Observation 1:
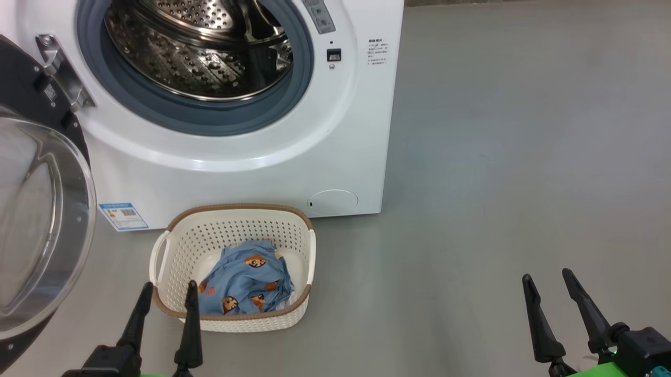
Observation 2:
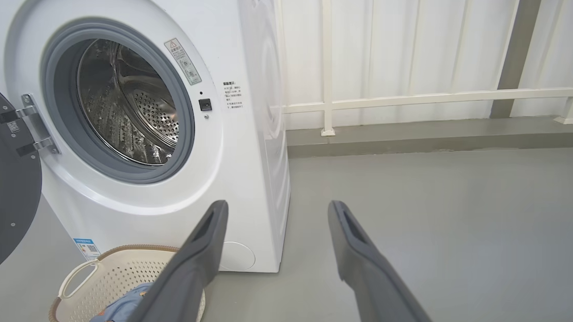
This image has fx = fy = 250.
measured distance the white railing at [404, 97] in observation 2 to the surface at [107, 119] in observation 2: 1178 millimeters
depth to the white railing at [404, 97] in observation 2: 1212 millimeters
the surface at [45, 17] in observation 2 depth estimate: 403 millimeters
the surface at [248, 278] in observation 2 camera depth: 649 millimeters
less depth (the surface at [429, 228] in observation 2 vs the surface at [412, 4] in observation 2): The surface at [429, 228] in observation 2
